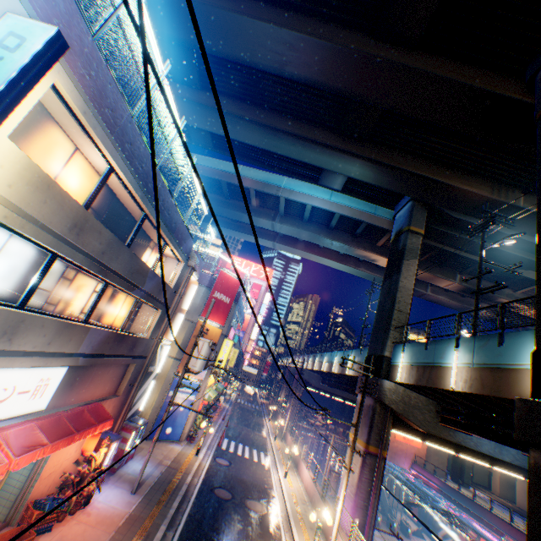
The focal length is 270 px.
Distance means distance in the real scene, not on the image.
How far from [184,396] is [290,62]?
24.2 m

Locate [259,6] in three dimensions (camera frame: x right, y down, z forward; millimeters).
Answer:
(-597, -14923, 15281)

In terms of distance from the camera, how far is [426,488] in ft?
100

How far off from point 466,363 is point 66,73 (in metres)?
17.2

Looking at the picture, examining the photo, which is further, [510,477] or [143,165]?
[510,477]

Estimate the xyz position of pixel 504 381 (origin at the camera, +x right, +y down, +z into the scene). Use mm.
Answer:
(8978, 4270, 10391)

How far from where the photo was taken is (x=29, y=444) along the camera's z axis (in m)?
7.51

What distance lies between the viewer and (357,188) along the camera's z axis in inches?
1052

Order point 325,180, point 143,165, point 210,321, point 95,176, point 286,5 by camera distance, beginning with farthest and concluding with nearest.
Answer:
1. point 325,180
2. point 210,321
3. point 286,5
4. point 143,165
5. point 95,176

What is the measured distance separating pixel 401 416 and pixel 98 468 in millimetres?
17397

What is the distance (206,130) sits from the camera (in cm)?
2386

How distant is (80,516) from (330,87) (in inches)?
965

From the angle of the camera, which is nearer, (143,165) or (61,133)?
(61,133)

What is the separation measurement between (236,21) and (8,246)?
1656cm

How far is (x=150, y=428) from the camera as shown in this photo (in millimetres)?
19594

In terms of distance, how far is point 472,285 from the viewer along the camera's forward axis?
3138 centimetres

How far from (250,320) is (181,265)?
192 feet

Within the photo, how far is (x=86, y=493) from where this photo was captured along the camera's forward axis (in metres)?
10.2

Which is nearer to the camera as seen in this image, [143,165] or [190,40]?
[143,165]

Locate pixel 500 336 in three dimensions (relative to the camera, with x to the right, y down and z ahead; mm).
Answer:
(9485, 2708, 11180)

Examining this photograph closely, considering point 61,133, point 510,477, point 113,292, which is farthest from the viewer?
point 510,477

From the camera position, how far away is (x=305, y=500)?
61.6 ft

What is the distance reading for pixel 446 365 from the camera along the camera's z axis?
13711mm
